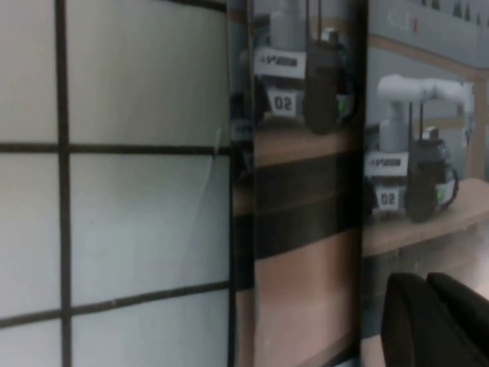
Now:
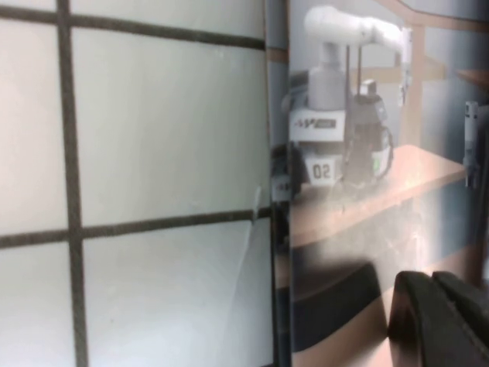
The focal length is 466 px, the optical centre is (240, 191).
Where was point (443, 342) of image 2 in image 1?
on the gripper
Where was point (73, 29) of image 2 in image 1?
out of view
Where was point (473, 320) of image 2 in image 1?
on the gripper
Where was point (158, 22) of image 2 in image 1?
out of view
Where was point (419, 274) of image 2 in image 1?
on the gripper
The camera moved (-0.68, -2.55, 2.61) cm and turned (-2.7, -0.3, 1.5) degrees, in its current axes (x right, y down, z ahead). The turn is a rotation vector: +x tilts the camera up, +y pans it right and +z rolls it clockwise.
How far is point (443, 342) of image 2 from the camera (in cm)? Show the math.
Same point in image 1: it moves with the camera, so can't triangulate
Depth ≈ 7.9 cm
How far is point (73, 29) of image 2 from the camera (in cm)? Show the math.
Same point in image 1: out of view, so can't triangulate
Depth ≈ 11.3 cm
